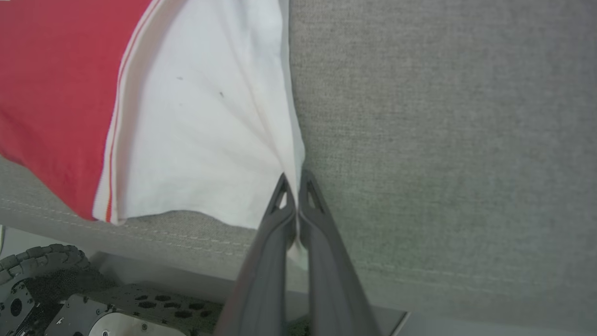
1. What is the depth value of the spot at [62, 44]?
0.145 meters
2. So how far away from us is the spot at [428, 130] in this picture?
0.116 meters
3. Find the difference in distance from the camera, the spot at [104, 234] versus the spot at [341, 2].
0.037 meters
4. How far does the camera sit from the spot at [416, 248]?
0.122 meters
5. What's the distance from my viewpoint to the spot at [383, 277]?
0.125 meters
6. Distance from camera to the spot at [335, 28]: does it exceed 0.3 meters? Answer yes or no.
No
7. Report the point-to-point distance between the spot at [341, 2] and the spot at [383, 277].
0.140 meters
